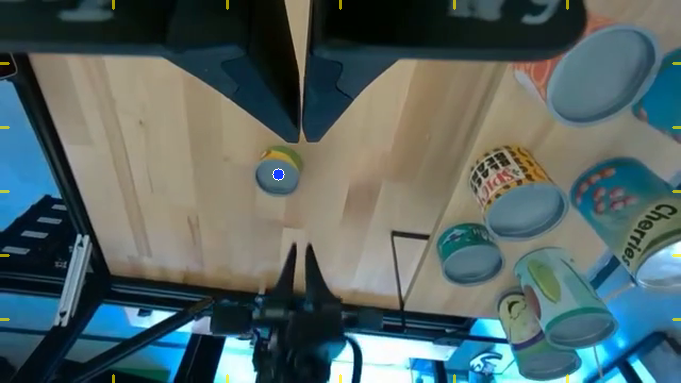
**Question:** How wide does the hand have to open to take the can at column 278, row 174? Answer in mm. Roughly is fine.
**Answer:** 61

